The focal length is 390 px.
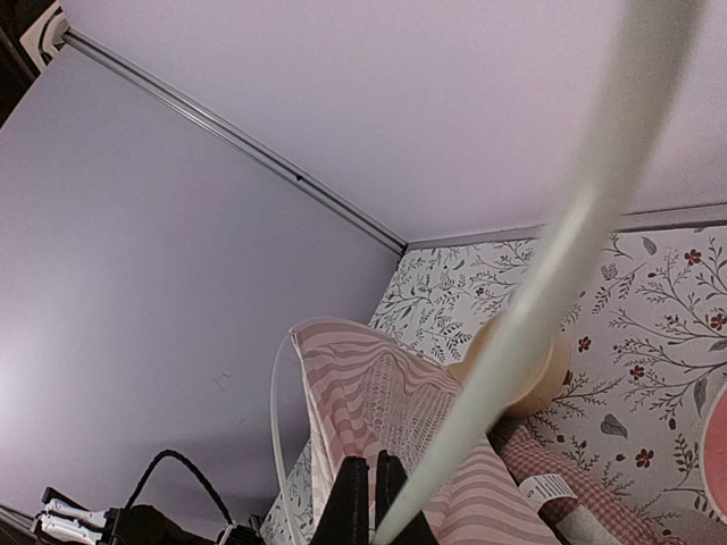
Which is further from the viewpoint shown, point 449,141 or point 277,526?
point 277,526

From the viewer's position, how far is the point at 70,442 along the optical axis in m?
0.596

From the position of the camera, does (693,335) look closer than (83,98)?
Yes

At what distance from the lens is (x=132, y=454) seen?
2.145 ft

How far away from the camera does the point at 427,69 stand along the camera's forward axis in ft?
1.222

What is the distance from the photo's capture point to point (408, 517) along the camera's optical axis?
0.206ft

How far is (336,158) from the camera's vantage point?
0.674 m

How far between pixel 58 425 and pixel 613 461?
0.929 meters

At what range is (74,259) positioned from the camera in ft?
2.026

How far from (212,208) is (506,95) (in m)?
0.600

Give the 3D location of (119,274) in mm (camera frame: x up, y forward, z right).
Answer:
(-7, 660, -485)

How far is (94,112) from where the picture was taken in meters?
0.625

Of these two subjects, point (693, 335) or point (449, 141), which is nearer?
point (693, 335)

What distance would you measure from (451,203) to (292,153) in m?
0.335

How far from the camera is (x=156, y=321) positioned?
0.691 meters

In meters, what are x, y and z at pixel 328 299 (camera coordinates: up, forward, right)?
(-0.063, 0.845, -0.080)

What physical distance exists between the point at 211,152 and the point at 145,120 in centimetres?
16.4
